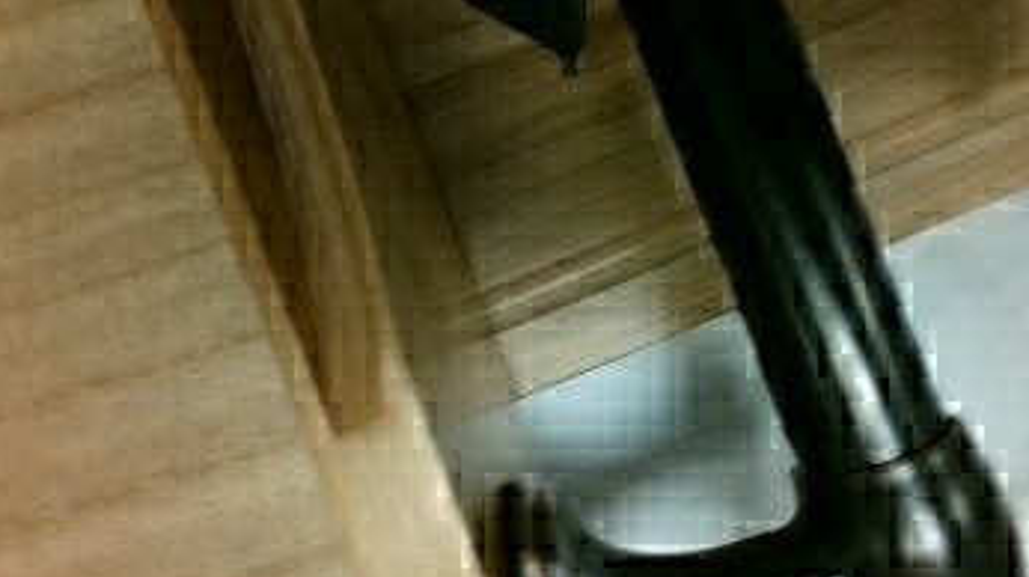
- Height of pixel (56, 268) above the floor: 0.000 m
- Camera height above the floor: 0.209 m
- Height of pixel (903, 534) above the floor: 0.077 m
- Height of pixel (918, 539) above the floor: 0.078 m
